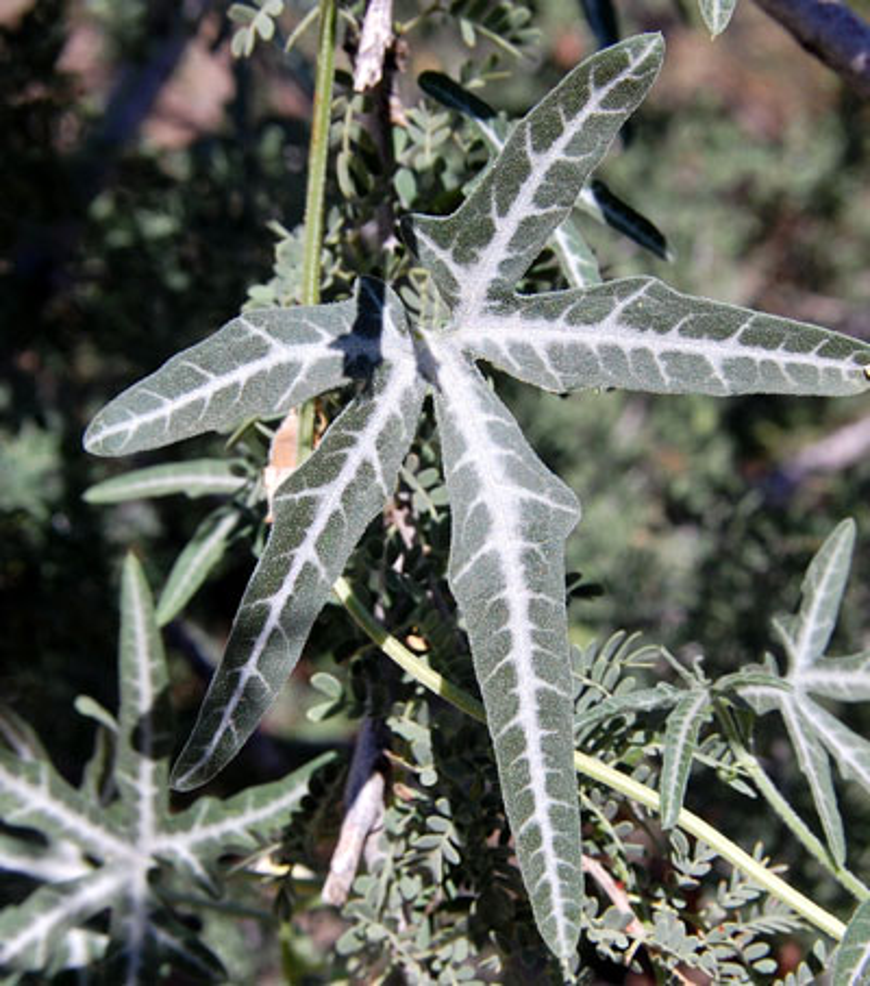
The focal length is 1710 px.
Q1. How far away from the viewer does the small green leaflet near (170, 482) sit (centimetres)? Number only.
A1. 26.9

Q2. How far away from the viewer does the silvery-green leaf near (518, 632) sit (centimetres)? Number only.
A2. 19.5

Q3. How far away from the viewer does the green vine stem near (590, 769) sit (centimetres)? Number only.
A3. 21.3

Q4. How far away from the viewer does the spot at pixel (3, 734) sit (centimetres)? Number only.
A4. 27.3

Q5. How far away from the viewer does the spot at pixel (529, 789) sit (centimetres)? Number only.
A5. 19.3

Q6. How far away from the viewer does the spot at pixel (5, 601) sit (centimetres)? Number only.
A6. 35.9

